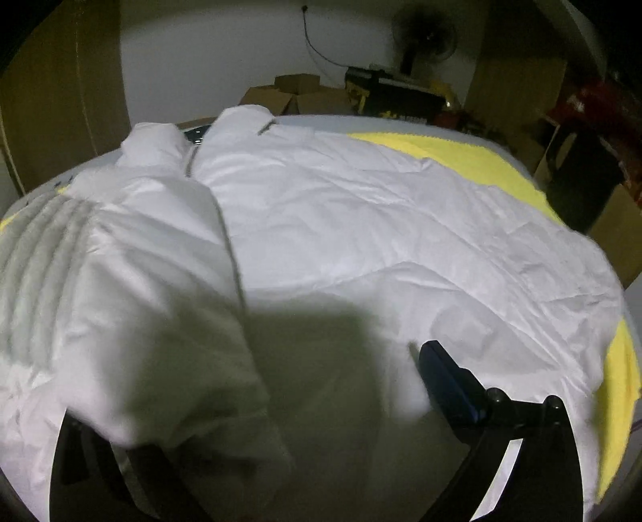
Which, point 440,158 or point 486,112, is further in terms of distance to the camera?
point 486,112

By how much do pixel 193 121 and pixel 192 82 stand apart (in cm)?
27.0

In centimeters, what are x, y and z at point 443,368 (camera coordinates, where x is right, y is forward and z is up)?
(5.2, 8.6, -3.9)

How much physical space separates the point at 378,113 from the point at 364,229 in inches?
53.90

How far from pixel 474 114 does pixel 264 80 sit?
5.902 feet

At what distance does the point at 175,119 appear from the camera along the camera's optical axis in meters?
1.160

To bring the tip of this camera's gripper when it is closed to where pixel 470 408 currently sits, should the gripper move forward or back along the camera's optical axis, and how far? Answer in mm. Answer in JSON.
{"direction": "back", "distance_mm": 68}

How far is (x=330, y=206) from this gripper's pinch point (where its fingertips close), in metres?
0.106

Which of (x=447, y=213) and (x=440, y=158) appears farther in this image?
(x=440, y=158)

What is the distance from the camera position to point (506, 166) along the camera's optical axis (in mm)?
441

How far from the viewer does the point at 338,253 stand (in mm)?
172

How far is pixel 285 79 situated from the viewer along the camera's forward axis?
40.95 inches

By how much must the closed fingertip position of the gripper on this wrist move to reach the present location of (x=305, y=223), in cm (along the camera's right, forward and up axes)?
(-0.8, 5.0, 7.0)

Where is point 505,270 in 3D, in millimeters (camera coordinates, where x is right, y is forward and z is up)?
(183, 186, 1)

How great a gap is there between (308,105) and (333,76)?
0.626 meters

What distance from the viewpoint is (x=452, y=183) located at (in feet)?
0.841

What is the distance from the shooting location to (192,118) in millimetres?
1199

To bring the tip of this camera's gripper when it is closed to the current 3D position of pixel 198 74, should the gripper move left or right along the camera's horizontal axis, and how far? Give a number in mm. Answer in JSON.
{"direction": "left", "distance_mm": 693}

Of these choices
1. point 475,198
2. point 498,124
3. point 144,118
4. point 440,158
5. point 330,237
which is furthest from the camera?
point 498,124

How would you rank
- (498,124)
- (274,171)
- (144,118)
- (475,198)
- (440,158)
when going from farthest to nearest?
1. (498,124)
2. (144,118)
3. (440,158)
4. (475,198)
5. (274,171)

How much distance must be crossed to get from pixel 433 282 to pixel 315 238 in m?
0.094

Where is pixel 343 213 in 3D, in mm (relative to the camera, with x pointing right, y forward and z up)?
(21, 189, 45)

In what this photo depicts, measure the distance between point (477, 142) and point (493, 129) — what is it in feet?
5.056

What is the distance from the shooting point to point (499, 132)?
1365 mm

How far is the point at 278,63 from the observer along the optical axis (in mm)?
1093

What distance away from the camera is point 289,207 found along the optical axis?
0.623ft

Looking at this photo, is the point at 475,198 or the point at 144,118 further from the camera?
the point at 144,118
